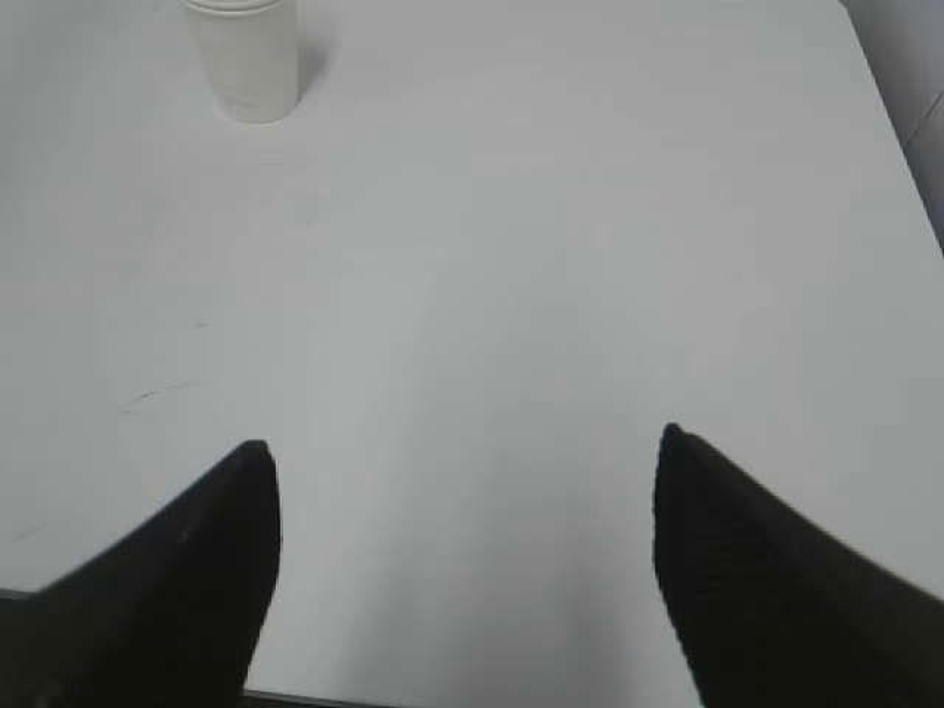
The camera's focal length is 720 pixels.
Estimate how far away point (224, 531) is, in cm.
9.6
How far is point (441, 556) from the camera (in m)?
0.32
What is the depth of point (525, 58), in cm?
54.5
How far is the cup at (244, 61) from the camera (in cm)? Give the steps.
Real size ≈ 5.6 cm
Opposite edges: (202, 61), (297, 61)
Apparent size = 297 − 202 = 95 px
Depth = focal length × real size / apparent size = 720 × 5.6 / 95 = 42.4 cm
